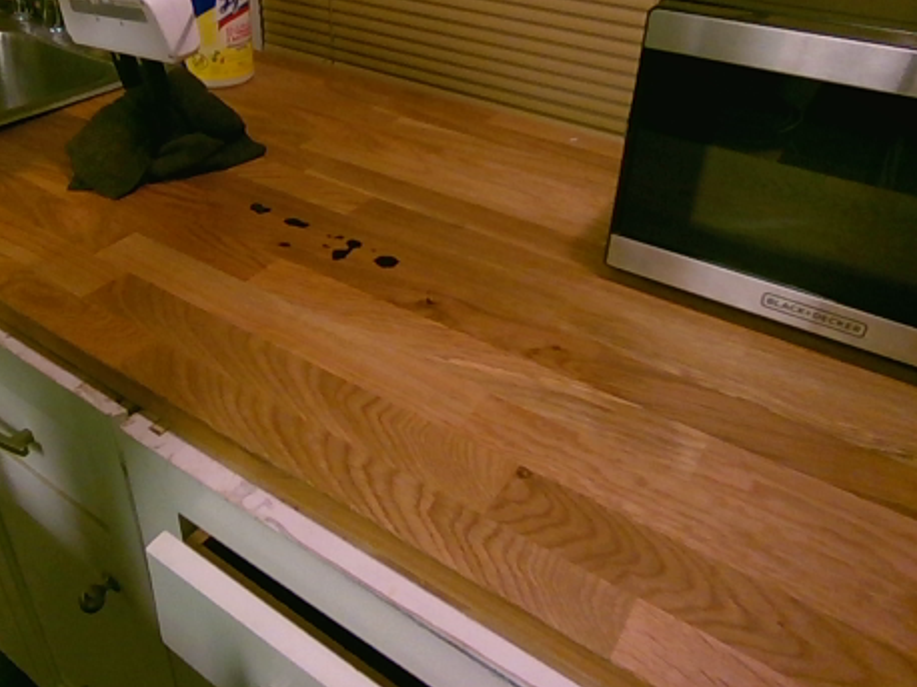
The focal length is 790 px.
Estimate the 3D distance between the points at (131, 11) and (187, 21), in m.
0.062
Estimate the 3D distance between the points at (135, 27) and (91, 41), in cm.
10.1
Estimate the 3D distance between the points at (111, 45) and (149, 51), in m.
0.071
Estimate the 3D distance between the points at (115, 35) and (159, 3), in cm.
10.0
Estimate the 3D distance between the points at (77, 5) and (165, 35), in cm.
16.1
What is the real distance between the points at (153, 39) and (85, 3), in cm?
11.8
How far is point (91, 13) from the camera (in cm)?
82.2
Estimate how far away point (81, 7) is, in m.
0.831
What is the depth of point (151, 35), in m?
0.759
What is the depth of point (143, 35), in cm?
76.9
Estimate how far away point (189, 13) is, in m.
0.752
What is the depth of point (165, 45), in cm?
74.6
